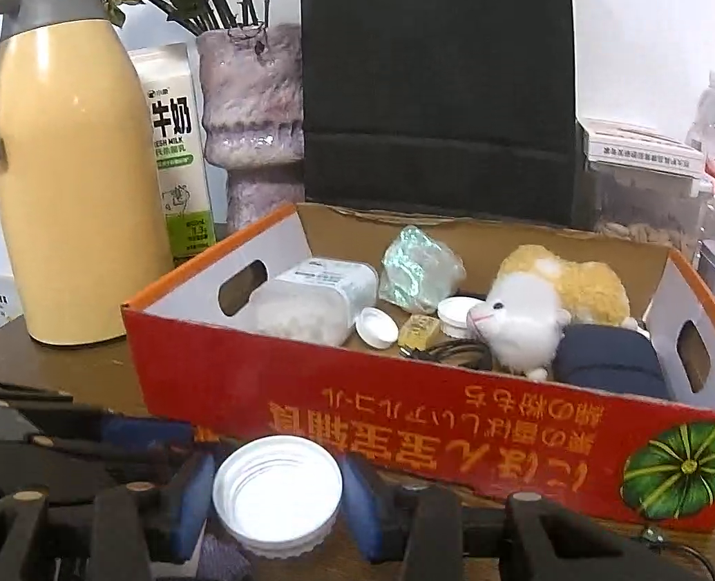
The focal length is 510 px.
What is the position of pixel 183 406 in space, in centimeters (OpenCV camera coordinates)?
(-9.3, 6.2, 26.0)

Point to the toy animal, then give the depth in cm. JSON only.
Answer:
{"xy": [534, 311], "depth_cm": 30.1}

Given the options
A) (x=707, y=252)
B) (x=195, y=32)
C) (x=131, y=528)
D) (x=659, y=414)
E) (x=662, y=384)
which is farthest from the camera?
(x=195, y=32)

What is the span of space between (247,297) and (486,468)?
207 millimetres

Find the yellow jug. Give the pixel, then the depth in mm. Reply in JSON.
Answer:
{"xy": [74, 187], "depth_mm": 315}

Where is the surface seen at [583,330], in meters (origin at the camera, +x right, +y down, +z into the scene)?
(0.147, 0.023, 0.311)

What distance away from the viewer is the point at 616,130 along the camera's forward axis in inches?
15.32

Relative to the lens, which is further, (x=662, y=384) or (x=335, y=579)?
(x=662, y=384)

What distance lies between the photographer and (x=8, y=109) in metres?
0.28

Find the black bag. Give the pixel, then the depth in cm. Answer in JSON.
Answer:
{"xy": [437, 70], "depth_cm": 40.9}

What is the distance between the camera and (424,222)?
403 millimetres

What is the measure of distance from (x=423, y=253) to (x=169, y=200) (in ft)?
0.92

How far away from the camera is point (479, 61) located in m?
0.39

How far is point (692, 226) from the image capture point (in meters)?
0.37

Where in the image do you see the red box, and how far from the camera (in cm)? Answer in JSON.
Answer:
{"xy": [420, 429], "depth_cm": 21.5}

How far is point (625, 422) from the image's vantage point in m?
0.18

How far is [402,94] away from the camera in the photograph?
1.410ft

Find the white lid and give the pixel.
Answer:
[278, 494]

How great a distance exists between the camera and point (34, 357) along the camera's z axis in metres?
0.34

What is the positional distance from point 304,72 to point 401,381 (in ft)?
1.15

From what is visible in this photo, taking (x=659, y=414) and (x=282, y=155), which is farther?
(x=282, y=155)

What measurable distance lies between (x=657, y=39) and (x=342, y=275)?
404 mm
